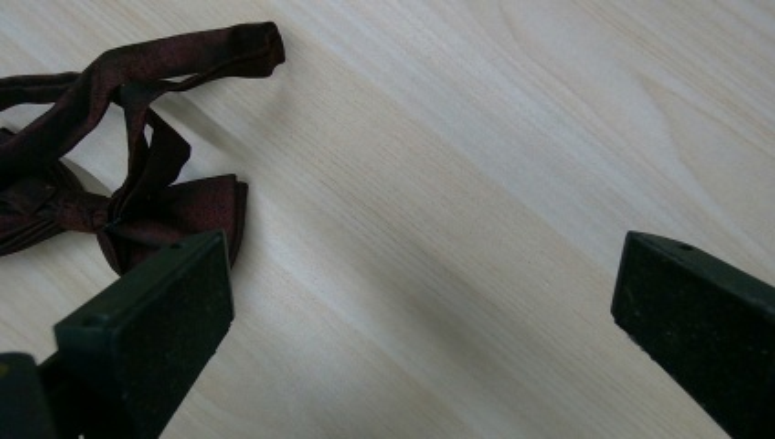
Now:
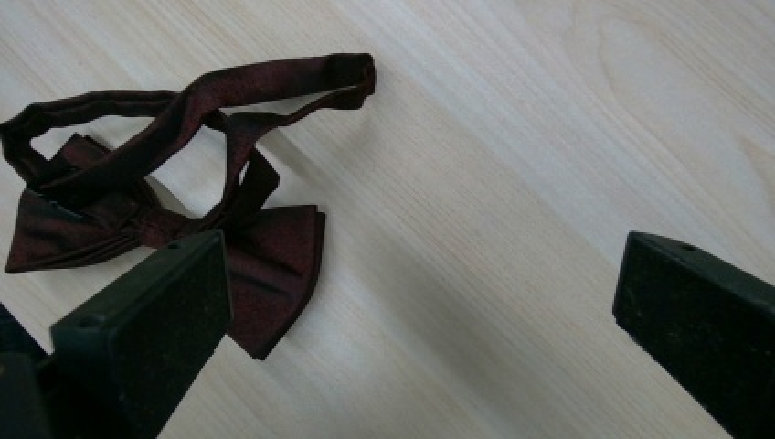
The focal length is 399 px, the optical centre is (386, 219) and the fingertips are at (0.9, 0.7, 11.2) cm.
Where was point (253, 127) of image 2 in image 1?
[144, 92]
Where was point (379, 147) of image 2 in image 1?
[294, 114]
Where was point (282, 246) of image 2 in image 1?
[204, 217]
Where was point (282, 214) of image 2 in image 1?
[203, 187]
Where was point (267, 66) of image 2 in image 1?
[172, 41]
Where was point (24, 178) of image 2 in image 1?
out of view
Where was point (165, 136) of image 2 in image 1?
[73, 116]
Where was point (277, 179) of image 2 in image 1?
[189, 150]
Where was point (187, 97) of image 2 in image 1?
[91, 76]
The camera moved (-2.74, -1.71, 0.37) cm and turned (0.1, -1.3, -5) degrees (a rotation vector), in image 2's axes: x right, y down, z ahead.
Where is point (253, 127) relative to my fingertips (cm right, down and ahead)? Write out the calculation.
In image 1: (144, 92)
Lens distortion: small
With the camera's turn undone = (144, 92) rotated by (-0.1, 1.3, 5) degrees = (168, 74)
Shift in x = 168 − 253 = -85 px
Pixels from centre = 168 − 386 = -218 px
Depth = (focal length × move right − pixels from centre × move ahead) / shift = (399 × (-2.74) − (-218) × 0.37) / (-85) = (-1093.26 − (-80.66)) / (-85) = -1012.6 / (-85) = 11.9 cm
Right of the camera = (x − centre x) × depth / focal length = (253 − 386) × 11.9 / 399 = -4.0 cm
Down from the camera = (y − centre y) × depth / focal length = (127 − 219) × 11.9 / 399 = -2.7 cm
From the fingertips = (right, down, depth) − fingertips = (-4.0, -2.7, 11.9) − (0.9, 0.7, 11.2) = (-4.9, -3.4, 0.7) cm
If I closed now, would that point be between the fingertips? no
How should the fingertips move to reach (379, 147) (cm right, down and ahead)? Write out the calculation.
In image 1: (294, 114)
Lens distortion: small
With the camera's turn undone = (294, 114) rotated by (-0.1, 1.3, 5) degrees = (313, 108)
Shift in x = 313 − 379 = -66 px
Pixels from centre = 313 − 386 = -73 px
Depth = (focal length × move right − pixels from centre × move ahead) / shift = (399 × (-2.74) − (-73) × 0.37) / (-66) = (-1093.26 − (-27.01)) / (-66) = -1066.25 / (-66) = 16.2 cm
Right of the camera = (x − centre x) × depth / focal length = (379 − 386) × 16.2 / 399 = -0.3 cm
Down from the camera = (y − centre y) × depth / focal length = (147 − 219) × 16.2 / 399 = -2.9 cm
From the fingertips = (right, down, depth) − fingertips = (-0.3, -2.9, 16.2) − (0.9, 0.7, 11.2) = (-1.2, -3.6, 5.0) cm
If I closed now, would that point be between the fingertips? no
